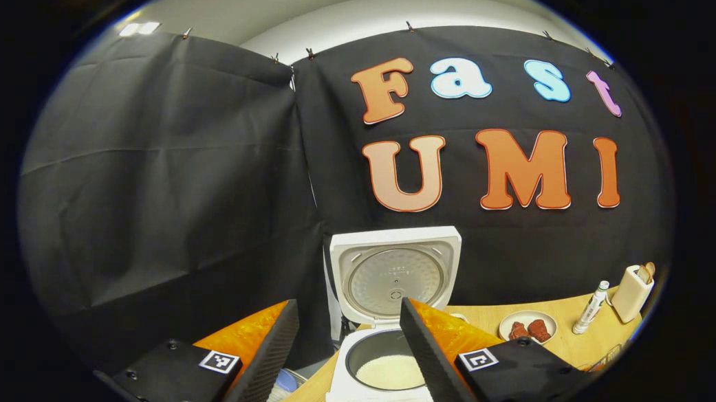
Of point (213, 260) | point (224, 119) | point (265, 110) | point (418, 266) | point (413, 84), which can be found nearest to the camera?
point (418, 266)

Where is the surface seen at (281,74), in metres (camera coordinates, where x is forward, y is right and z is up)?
(0.986, -0.407, 0.814)

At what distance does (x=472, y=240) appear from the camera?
0.68m

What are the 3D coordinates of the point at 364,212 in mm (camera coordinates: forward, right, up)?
(965, 28, -58)

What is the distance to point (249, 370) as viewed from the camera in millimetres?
53

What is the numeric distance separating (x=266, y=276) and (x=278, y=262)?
8.8cm

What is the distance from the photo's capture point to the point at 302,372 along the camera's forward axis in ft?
3.34

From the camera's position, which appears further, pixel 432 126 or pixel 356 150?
pixel 356 150

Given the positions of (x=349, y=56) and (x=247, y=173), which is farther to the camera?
(x=349, y=56)

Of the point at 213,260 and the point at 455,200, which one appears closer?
the point at 213,260

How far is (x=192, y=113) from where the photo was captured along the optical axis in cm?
51.5

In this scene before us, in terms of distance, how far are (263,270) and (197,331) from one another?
0.37 meters

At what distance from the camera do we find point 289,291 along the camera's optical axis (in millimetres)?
833

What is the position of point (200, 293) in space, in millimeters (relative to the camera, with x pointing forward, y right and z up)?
(457, -450, -296)

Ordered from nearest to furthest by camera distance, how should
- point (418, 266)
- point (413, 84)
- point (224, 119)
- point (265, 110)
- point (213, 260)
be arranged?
point (418, 266)
point (213, 260)
point (224, 119)
point (413, 84)
point (265, 110)

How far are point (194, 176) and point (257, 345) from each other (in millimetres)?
628

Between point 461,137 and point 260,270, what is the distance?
0.89 metres

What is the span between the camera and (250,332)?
0.09 meters

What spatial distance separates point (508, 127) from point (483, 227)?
1.289 ft

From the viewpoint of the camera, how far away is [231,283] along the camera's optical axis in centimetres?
57.3

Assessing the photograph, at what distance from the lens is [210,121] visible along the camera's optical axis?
583mm

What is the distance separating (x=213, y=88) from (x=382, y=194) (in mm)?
842

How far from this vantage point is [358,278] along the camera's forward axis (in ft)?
1.30
